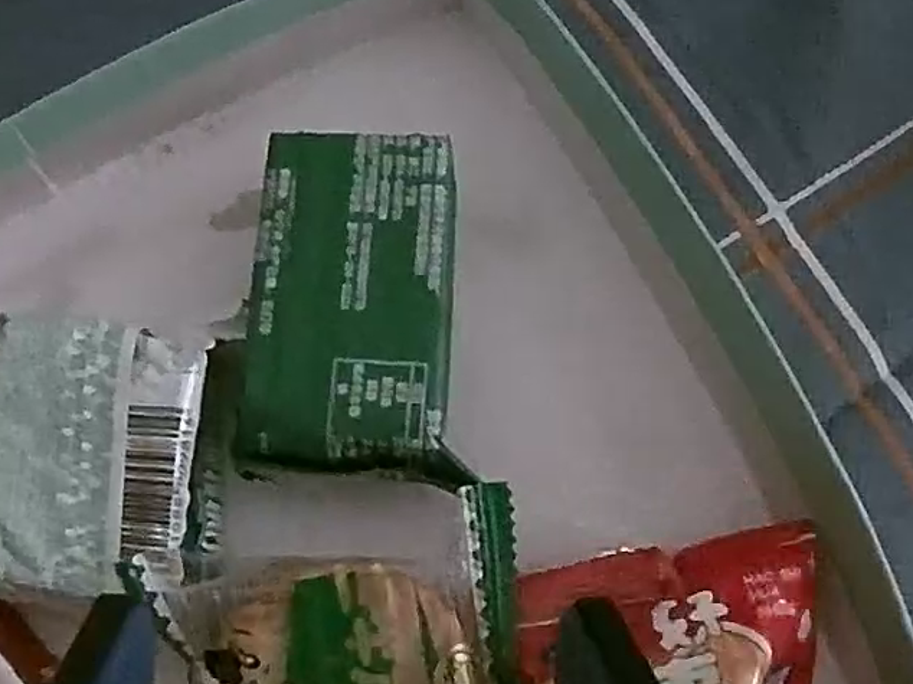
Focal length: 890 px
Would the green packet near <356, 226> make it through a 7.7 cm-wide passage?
Yes
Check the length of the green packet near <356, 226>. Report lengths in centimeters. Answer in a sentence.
The longest visible dimension of the green packet near <356, 226> is 7.1 cm.
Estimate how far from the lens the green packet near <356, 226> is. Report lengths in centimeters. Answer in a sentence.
The picture puts the green packet near <356, 226> at a depth of 18.0 cm.
